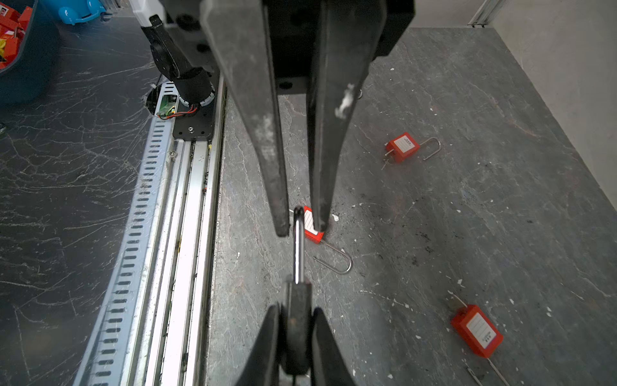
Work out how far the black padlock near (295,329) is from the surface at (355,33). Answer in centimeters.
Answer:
10.1
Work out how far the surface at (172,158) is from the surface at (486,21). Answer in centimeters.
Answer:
88.6
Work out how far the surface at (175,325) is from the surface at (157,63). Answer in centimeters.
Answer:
37.4
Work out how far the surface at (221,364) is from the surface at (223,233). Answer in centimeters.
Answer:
16.1
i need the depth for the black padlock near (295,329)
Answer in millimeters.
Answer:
81
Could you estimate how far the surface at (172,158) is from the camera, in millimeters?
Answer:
387
